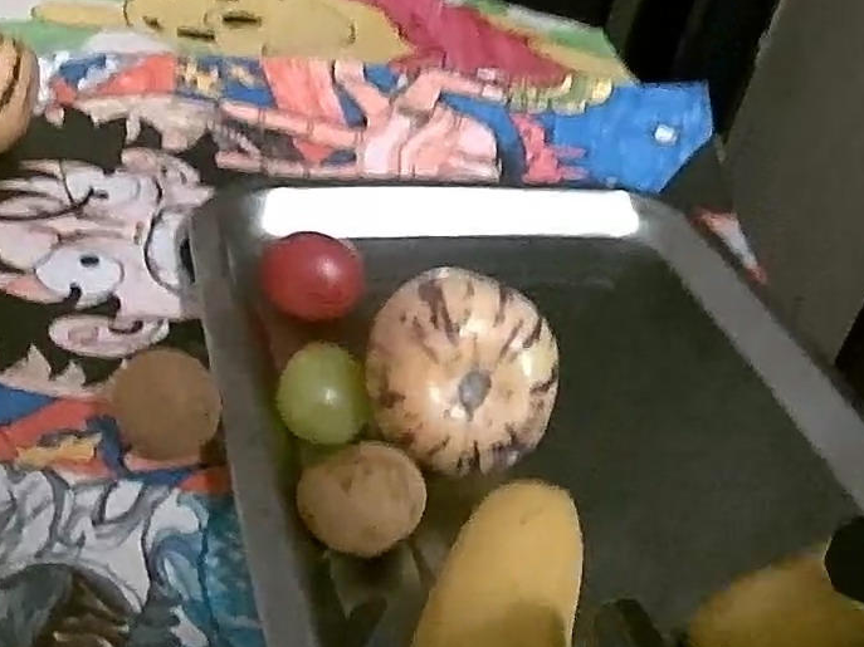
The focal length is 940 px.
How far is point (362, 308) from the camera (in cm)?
29.6
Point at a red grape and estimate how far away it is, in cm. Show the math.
Position in the image: (308, 275)
Edge pixels: (259, 278), (364, 278)
Size in the image = 364 − 259 = 105 px
Real size ≈ 3.2 cm
Distance = focal length × real size ÷ size in the image = 940 × 3.2 ÷ 105 = 28.6 cm
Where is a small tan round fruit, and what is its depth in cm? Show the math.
Position in the image: (362, 495)
Edge pixels: (307, 527), (421, 473)
Size in the image = √((421 − 307)² + (527 − 473)²) = 126 px
Real size ≈ 2.9 cm
Distance = focal length × real size ÷ size in the image = 940 × 2.9 ÷ 126 = 21.6 cm
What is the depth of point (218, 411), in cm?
22.2
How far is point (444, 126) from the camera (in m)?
0.401
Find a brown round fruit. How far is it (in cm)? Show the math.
Position in the image: (165, 405)
Edge pixels: (162, 347), (162, 469)
Size in the image = 469 − 347 = 122 px
Real size ≈ 3.0 cm
Distance = focal length × real size ÷ size in the image = 940 × 3.0 ÷ 122 = 23.1 cm
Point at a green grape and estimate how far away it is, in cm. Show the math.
Position in the image: (323, 391)
Edge pixels: (274, 400), (364, 392)
Size in the image = √((364 − 274)² + (400 − 392)²) = 90 px
Real size ≈ 2.4 cm
Distance = focal length × real size ÷ size in the image = 940 × 2.4 ÷ 90 = 25.1 cm
